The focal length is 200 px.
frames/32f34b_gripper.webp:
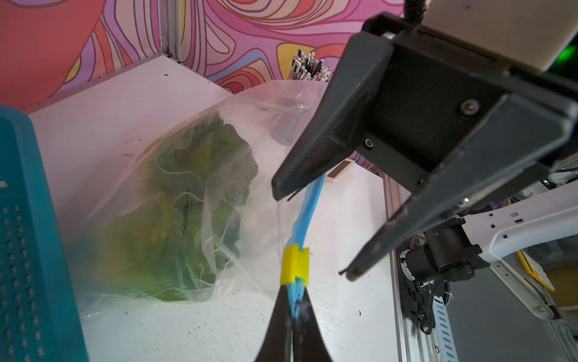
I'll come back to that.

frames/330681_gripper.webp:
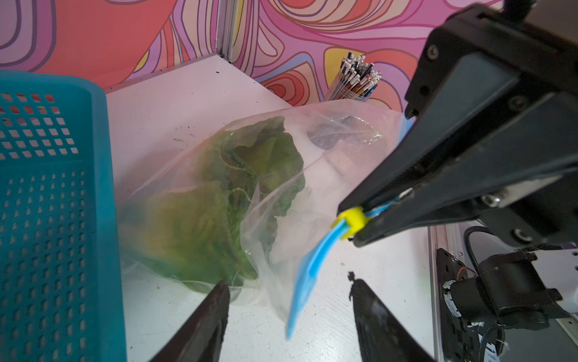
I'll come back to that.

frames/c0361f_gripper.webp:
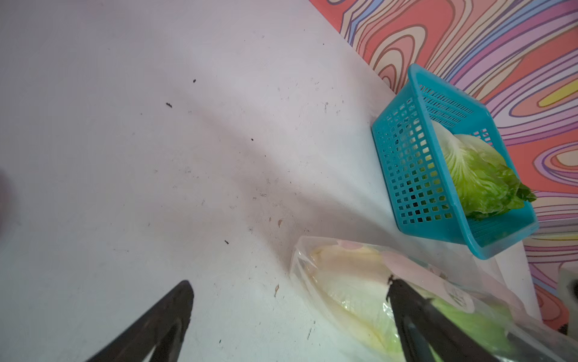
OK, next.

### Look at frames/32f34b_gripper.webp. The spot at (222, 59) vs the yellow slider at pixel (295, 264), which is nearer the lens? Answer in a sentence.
I'd say the yellow slider at pixel (295, 264).

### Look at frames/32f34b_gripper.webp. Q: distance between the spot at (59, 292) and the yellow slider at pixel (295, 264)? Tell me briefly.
Estimated: 200 mm.

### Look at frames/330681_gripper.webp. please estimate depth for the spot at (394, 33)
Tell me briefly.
Close to 440 mm.

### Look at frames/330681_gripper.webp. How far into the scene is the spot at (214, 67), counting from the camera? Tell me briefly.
Looks like 548 mm.

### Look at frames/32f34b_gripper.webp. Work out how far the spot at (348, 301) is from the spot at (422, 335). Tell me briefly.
About 161 mm apart.

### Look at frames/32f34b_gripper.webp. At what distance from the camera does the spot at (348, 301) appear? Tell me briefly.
About 356 mm from the camera.

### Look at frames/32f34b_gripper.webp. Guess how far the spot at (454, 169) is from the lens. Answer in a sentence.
The camera is 74 mm from the spot at (454, 169).

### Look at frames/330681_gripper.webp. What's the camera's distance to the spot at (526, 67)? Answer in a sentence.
That's 78 mm.

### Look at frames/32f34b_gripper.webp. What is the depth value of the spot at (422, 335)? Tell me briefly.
Approximately 375 mm.

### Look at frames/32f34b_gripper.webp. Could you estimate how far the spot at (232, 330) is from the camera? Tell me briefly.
Approximately 271 mm.

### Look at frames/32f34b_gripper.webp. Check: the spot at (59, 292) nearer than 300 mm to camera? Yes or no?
Yes.

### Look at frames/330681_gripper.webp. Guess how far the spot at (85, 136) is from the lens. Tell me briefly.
273 mm.

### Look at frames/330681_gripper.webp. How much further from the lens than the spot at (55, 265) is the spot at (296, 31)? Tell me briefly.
by 307 mm

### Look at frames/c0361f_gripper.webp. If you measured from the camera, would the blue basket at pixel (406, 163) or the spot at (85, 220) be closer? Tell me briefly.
The spot at (85, 220), I think.

